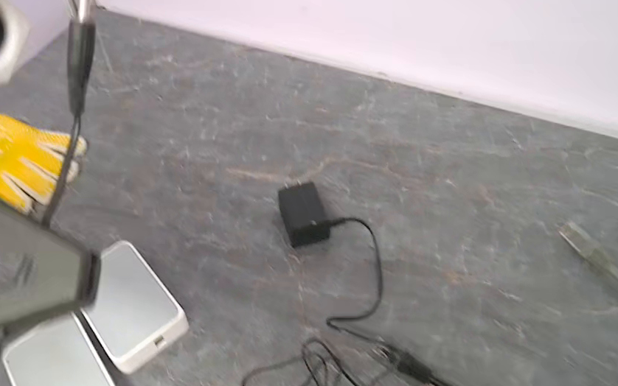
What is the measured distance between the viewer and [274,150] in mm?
547

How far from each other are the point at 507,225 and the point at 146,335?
1.046 ft

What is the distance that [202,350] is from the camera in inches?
15.49

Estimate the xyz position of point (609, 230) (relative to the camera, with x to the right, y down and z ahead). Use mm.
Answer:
(234, 33, 476)

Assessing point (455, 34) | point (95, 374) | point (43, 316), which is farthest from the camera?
point (455, 34)

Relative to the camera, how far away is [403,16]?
0.598 meters

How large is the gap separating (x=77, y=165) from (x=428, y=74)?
15.91 inches

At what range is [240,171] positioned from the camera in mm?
528

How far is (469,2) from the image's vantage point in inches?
22.06

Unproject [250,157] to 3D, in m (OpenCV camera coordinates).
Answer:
(-0.067, -0.035, 0.541)

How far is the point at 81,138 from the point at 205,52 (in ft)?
0.674

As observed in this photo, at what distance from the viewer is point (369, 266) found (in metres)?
0.450

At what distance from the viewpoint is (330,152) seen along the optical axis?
54.3 cm

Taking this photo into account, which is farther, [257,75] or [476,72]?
[257,75]

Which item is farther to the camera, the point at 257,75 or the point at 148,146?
the point at 257,75

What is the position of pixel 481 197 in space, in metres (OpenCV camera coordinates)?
(0.145, 0.008, 0.500)

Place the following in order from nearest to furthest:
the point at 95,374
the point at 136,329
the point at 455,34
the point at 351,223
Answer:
1. the point at 95,374
2. the point at 136,329
3. the point at 351,223
4. the point at 455,34

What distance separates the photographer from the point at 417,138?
1.811 feet

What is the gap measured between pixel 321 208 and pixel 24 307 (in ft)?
1.119

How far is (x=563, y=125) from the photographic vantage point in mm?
559

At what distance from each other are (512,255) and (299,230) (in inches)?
6.79

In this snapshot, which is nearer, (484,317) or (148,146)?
(484,317)

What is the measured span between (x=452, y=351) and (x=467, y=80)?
0.300m
